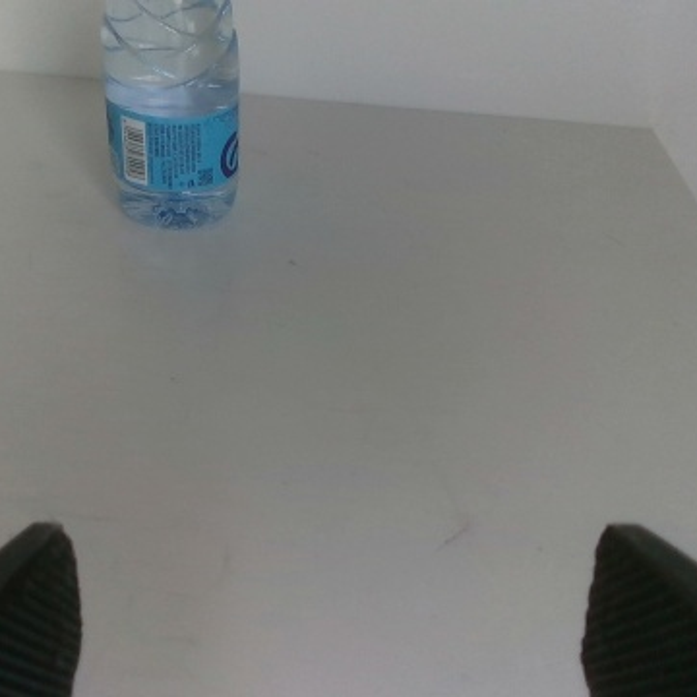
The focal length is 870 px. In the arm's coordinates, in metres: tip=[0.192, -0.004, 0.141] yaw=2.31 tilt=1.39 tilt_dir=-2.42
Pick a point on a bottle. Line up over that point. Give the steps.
Bottle: pixel (169, 37)
Spot straight below the gripper: below the picture
Error right in the picture ≈ -0.062 m
Error up in the picture ≈ 0.337 m
Picture right, in the arm's axes = (cos(yaw), sin(yaw)) = (cos(2.31), sin(2.31)) = (-0.674, 0.739)
Picture up, in the arm's axes = (-sin(yaw), cos(yaw)) = (-0.739, -0.674)
Move = error right × picture right + error up × picture up = -0.062 × (-0.674, 0.739) + 0.337 × (-0.739, -0.674) = (-0.207, -0.273) m
Target = tip + move = (0.192, -0.004) + (-0.207, -0.273) = (-0.015, -0.277) m
Length of the move = √((-0.207)² + (-0.273)²) = 0.343 m
Already lined up (within 0.02 m)? 0.343 ≥ 0.02, so no
